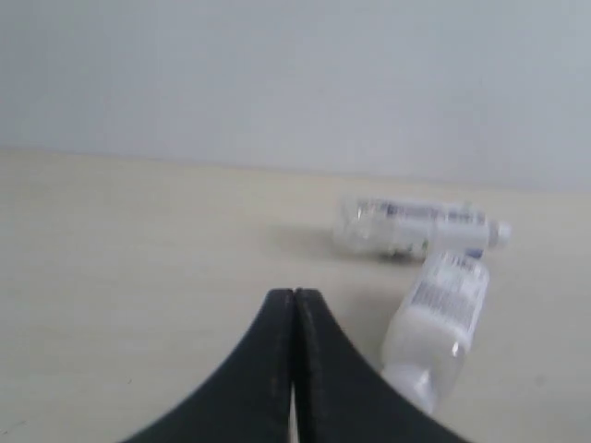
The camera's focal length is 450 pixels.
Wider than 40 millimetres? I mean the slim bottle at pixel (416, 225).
yes

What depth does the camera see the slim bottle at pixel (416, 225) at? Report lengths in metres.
0.504 metres from the camera.

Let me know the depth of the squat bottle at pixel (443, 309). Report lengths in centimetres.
The squat bottle at pixel (443, 309) sits about 36.3 centimetres away.

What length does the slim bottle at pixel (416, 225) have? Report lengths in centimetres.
It comes to about 21.2 centimetres.

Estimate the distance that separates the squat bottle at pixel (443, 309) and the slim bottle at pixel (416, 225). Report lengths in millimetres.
That's roughly 154 millimetres.

